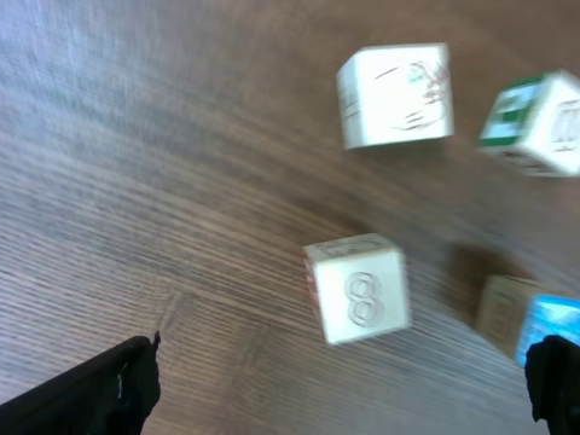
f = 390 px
Q: Follow the gripper's pointing line: does it get within 40 millimetres of the cube near (394, 76)? Return a boolean.
A: false
